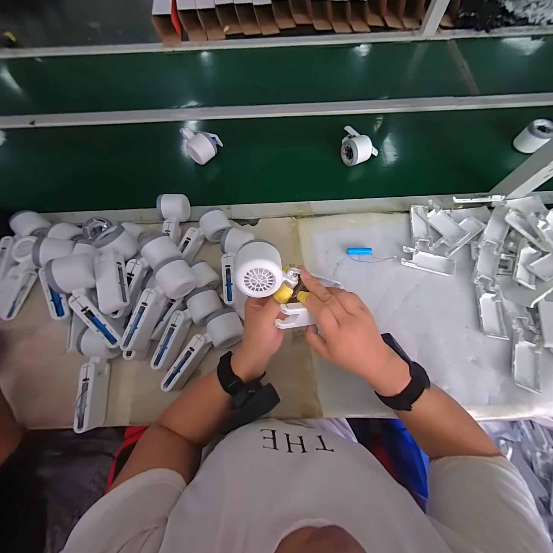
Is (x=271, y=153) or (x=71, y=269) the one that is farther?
(x=271, y=153)

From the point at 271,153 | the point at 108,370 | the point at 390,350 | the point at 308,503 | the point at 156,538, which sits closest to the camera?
the point at 156,538

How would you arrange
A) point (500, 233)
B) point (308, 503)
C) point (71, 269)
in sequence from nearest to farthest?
point (308, 503), point (71, 269), point (500, 233)

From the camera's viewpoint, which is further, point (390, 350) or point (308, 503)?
point (390, 350)

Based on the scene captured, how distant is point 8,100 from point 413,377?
2.117 m

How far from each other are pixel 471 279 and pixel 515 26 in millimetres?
916

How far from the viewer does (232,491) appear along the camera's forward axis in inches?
8.44

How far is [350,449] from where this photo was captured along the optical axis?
0.274 metres

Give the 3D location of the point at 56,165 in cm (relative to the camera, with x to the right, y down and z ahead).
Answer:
(-70.7, -35.6, 74.9)

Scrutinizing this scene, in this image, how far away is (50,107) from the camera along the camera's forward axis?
3.243 ft

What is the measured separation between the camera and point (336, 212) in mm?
530

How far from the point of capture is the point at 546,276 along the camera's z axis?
0.422m

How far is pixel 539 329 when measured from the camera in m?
0.417

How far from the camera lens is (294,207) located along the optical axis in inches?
21.35

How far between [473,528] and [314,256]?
40.8 cm

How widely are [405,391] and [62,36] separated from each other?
156.3 cm

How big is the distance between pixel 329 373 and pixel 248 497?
0.236 m

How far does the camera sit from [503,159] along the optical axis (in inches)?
23.81

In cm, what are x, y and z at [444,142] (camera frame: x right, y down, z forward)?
(49.1, -39.3, 68.1)

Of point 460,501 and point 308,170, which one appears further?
point 308,170

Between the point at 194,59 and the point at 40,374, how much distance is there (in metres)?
1.239

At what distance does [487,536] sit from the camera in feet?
0.679

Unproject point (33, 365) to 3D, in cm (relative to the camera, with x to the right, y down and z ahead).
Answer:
(-42.8, 15.7, 40.9)
